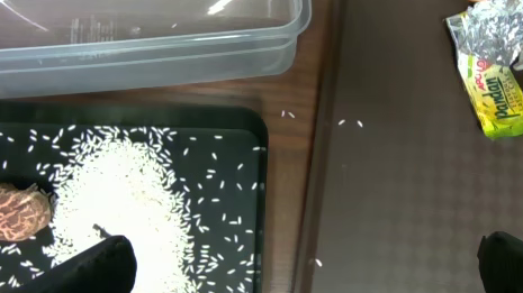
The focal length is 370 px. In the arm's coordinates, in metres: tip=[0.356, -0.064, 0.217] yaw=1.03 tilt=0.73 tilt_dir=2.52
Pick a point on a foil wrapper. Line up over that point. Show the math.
Foil wrapper: at (492, 28)
Going straight down, the gripper lands at: (288, 233)
Error right in the image ≈ 0.180 m
Error up in the image ≈ 0.182 m
Image right, in the arm's axes = (cos(yaw), sin(yaw)) = (cos(1.03), sin(1.03)) = (0.515, 0.857)
Image up, in the arm's axes = (-sin(yaw), cos(yaw)) = (-0.857, 0.515)
Move = error right × image right + error up × image up = 0.180 × (0.515, 0.857) + 0.182 × (-0.857, 0.515) = (-0.063, 0.248) m
Target = tip + move = (0.356, -0.064) + (-0.063, 0.248) = (0.293, 0.184) m
Distance to move = √((-0.063)² + 0.248²) = 0.256 m
Already lined up (within 0.02 m)? 0.256 ≥ 0.02, so no
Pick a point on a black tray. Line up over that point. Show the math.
Black tray: at (201, 122)
Going straight down, the gripper lands at: (288, 233)
Error right in the image ≈ -0.080 m
Error up in the image ≈ 0.094 m
Image right, in the arm's axes = (cos(yaw), sin(yaw)) = (cos(1.03), sin(1.03)) = (0.515, 0.857)
Image up, in the arm's axes = (-sin(yaw), cos(yaw)) = (-0.857, 0.515)
Move = error right × image right + error up × image up = -0.080 × (0.515, 0.857) + 0.094 × (-0.857, 0.515) = (-0.122, -0.020) m
Target = tip + move = (0.356, -0.064) + (-0.122, -0.020) = (0.234, -0.084) m
Distance to move = √((-0.122)² + (-0.020)²) = 0.124 m
Already lined up (within 0.02 m)? 0.124 ≥ 0.02, so no
